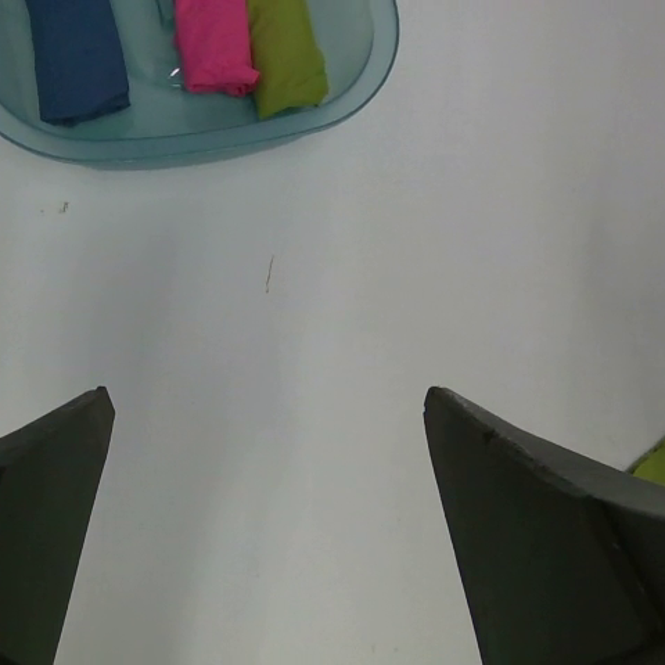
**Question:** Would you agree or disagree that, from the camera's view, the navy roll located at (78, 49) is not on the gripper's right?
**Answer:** agree

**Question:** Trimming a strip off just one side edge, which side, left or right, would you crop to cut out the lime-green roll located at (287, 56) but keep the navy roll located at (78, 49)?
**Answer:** right

